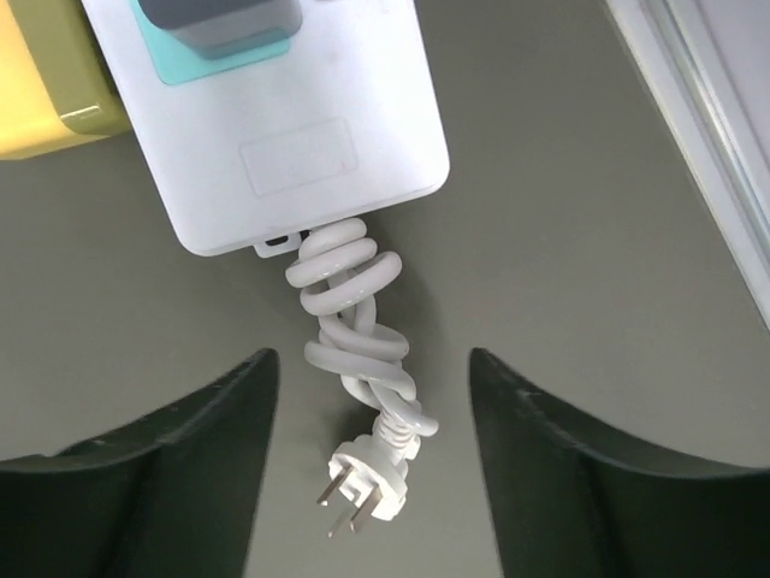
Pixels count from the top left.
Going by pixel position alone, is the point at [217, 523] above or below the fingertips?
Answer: Below.
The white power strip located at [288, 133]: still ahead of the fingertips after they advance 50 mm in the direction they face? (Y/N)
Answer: N.
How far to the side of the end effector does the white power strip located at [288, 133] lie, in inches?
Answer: 0.9 in to the left.
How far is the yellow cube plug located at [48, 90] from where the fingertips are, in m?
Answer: Approx. 0.119 m.
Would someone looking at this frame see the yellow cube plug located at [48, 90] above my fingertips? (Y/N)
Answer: Y.
